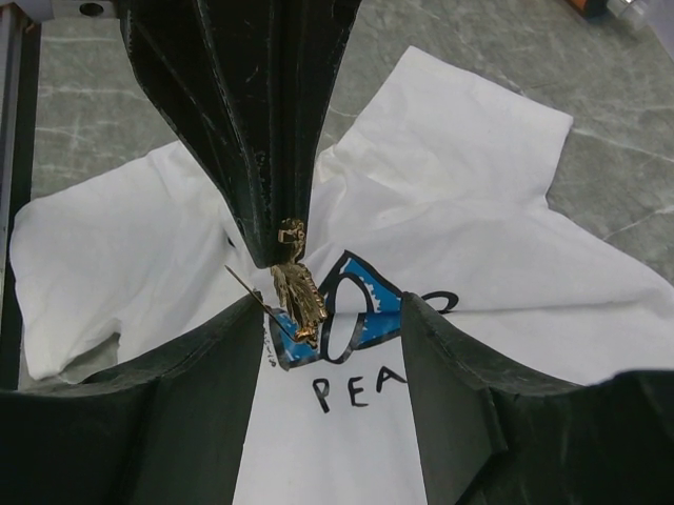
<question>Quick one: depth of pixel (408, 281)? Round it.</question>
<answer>14 inches</answer>
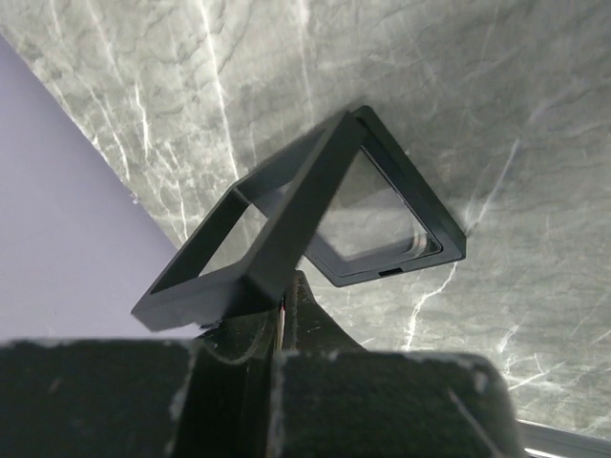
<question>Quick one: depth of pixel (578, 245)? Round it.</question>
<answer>5 inches</answer>
